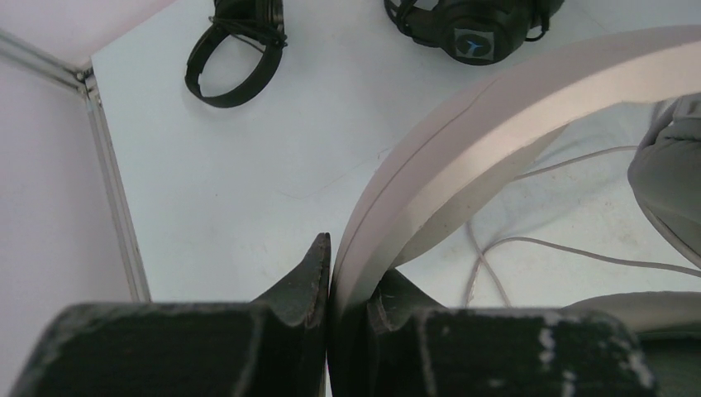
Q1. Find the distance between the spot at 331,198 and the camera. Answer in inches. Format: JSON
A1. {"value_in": 17.6}

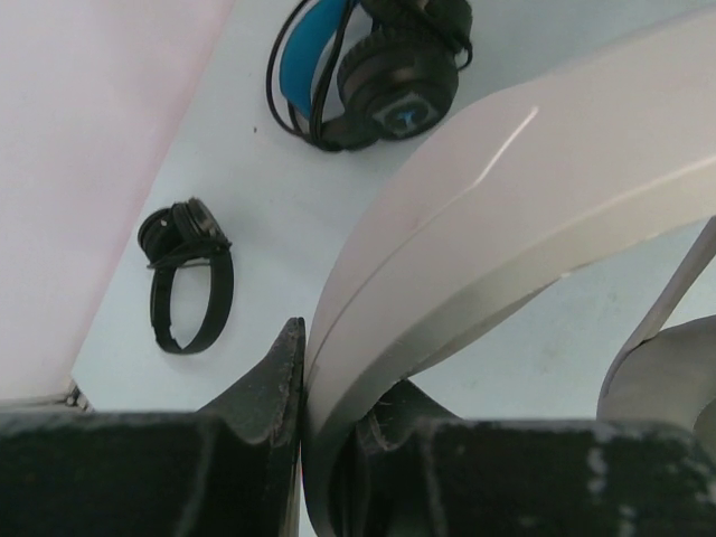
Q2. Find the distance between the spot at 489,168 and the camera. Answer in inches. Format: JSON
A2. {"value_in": 2.9}

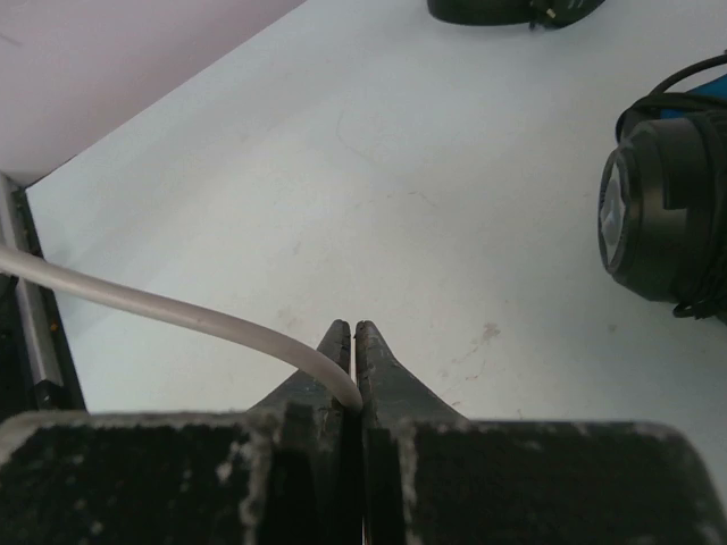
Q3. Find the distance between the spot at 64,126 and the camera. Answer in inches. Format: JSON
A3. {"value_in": 24.6}

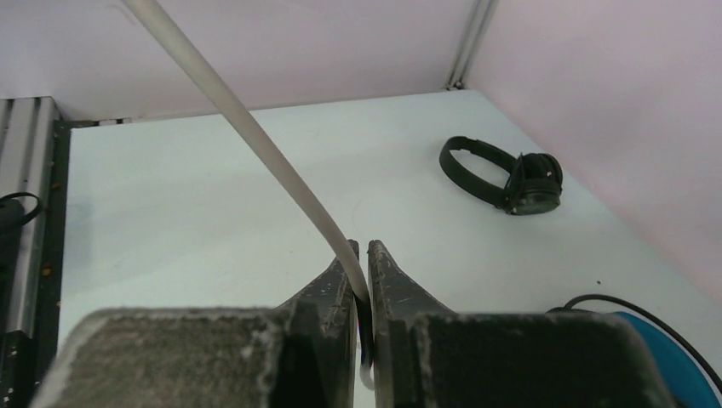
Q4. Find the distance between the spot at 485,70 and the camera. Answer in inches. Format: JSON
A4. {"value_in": 29.1}

